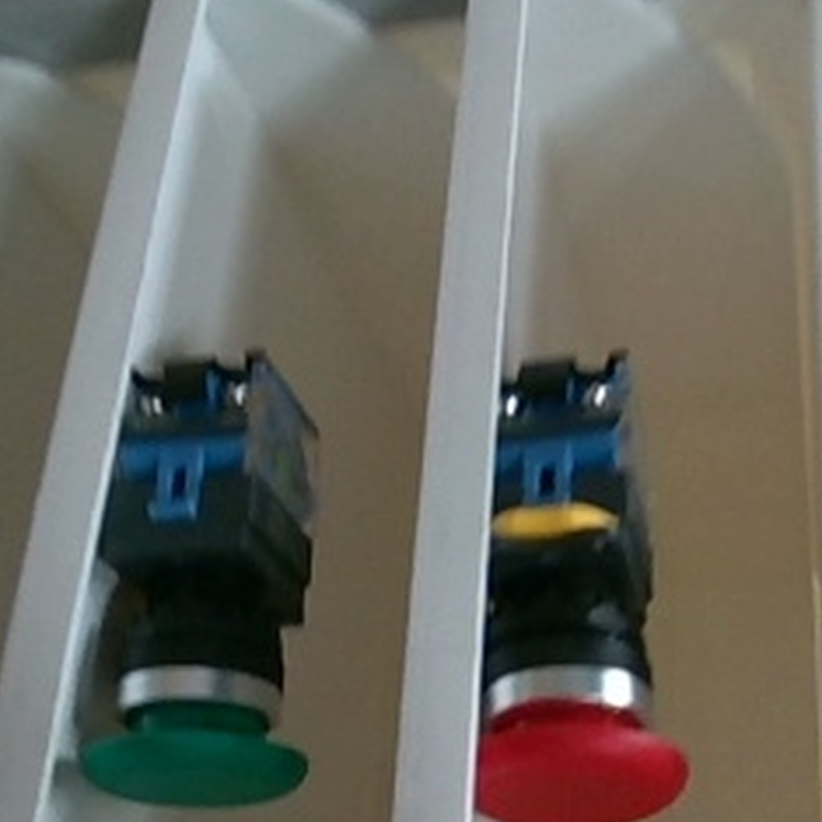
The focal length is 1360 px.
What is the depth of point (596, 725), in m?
0.21
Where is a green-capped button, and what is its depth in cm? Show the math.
Pixel: (204, 585)
Endpoints: (190, 807), (207, 359)
Size in the image = sqrt((207 - 190)**2 + (807 - 359)**2) = 448 px
Actual size ~ 8.0 cm
Distance from the camera = focal length * actual size / size in the image = 1360 * 8.0 / 448 = 24.3 cm
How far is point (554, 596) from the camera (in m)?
0.22
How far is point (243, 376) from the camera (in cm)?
24.7
